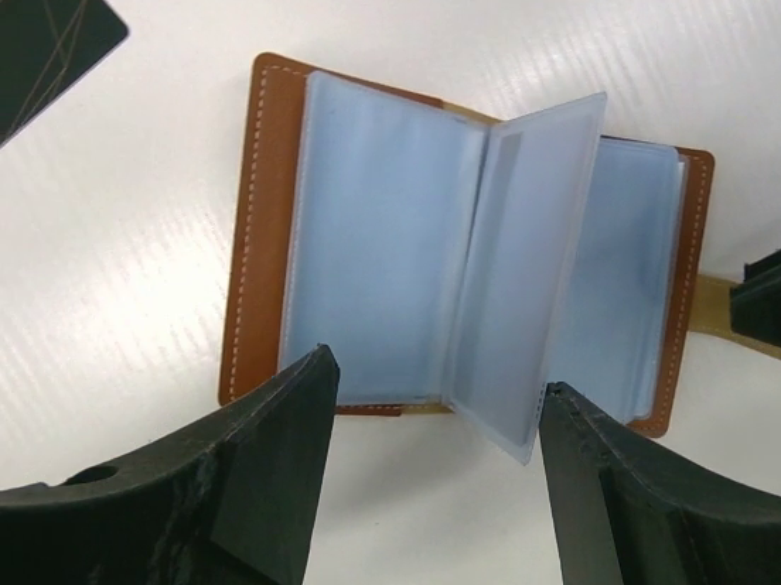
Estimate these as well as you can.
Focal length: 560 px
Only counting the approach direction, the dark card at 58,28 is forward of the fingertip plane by 10.5 centimeters.
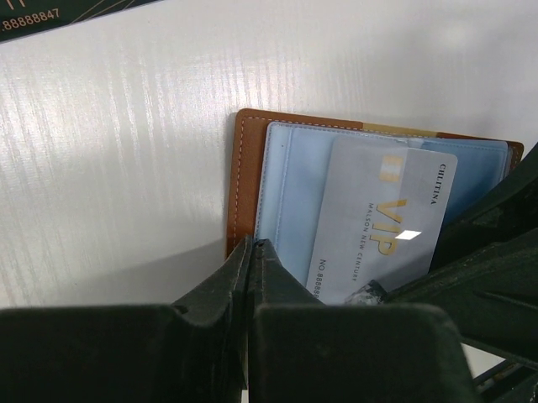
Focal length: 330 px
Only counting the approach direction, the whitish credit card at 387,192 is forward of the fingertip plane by 1.3 centimeters.
